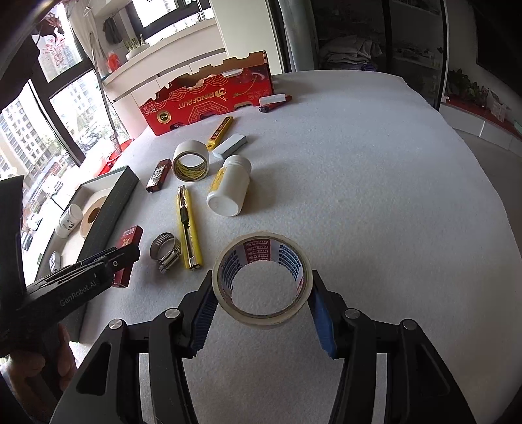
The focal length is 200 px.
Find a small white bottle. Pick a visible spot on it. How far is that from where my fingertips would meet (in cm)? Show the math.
Where the fingertips would meet: pixel (265, 278), depth ≈ 12.9 cm
Small white bottle: pixel (225, 199), depth ≈ 17.8 cm
Ahead = object depth − fingertip depth = 17.8 − 12.9 = 4.9 cm
Right of the fingertips ≈ -3.5 cm
Down from the fingertips ≈ -5.8 cm
Distance = √(ahead² + right² + down²) = √(4.9² + (-3.5)² + (-5.8)²) = 8.4 cm
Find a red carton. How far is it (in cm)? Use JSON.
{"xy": [229, 86], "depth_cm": 31.4}
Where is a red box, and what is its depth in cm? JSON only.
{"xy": [133, 234], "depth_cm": 18.0}
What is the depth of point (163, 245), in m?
0.197
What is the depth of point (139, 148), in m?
0.382
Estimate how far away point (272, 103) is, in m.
0.324
